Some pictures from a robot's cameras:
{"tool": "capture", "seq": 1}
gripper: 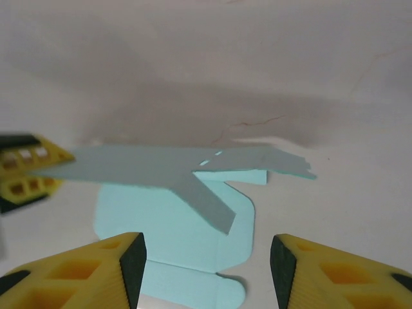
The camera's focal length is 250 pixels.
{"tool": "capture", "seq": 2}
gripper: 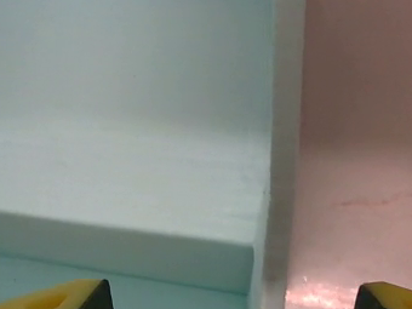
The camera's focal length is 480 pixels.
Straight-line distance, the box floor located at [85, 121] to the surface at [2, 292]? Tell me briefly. That's roughly 65 millimetres.
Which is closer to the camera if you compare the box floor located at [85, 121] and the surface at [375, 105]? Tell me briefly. Going with the surface at [375, 105].
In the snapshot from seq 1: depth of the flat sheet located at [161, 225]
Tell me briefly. Maybe 310 millimetres.
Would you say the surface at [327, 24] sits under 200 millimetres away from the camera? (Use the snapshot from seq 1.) no
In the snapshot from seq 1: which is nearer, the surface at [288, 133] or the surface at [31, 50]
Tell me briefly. The surface at [288, 133], by the look of it.
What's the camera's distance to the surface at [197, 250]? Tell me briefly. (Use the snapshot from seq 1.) Maybe 289 millimetres.
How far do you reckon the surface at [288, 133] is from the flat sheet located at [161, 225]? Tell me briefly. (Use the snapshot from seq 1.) Around 185 millimetres.
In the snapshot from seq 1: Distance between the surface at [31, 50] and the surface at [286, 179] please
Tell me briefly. Roughly 497 millimetres in a straight line.
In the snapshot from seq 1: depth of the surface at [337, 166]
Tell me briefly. Its depth is about 256 millimetres.
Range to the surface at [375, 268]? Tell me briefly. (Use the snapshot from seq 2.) Its depth is about 145 millimetres.
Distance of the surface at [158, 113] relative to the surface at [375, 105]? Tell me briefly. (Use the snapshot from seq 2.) It comes to 67 millimetres.
